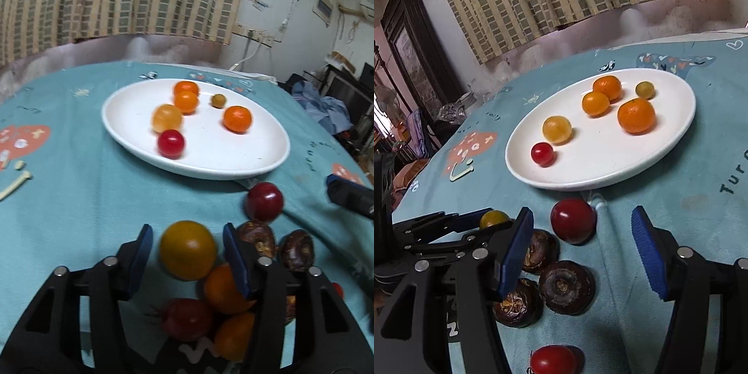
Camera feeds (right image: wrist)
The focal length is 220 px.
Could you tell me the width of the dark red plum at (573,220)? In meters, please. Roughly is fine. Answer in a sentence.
The real-world width of the dark red plum at (573,220) is close to 0.04 meters.

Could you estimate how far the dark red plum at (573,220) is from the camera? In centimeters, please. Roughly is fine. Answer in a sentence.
The dark red plum at (573,220) is at a depth of 17 centimeters.

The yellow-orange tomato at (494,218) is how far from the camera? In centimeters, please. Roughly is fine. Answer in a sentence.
The yellow-orange tomato at (494,218) is at a depth of 20 centimeters.

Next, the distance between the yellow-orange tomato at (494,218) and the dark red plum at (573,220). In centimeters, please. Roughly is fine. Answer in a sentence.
Between the yellow-orange tomato at (494,218) and the dark red plum at (573,220), the distance is 9 centimeters.

